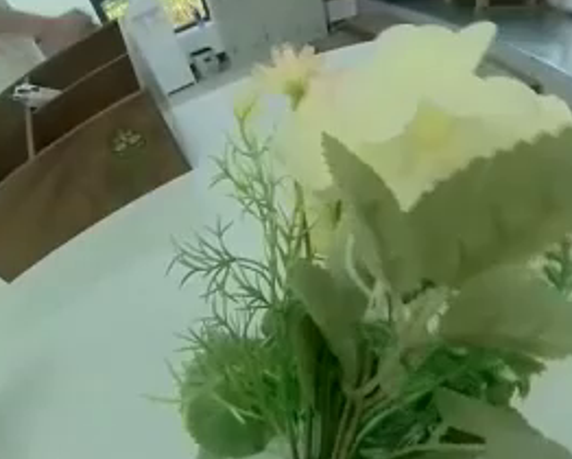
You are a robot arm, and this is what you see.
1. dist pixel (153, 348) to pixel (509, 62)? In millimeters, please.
2066 mm.
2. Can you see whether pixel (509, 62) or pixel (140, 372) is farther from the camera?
Pixel (509, 62).
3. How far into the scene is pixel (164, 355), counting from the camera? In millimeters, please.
149 mm.
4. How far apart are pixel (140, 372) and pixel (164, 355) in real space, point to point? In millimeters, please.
16 mm.
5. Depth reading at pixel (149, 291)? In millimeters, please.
185 mm.
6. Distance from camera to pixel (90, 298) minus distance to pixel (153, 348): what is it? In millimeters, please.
43 mm.
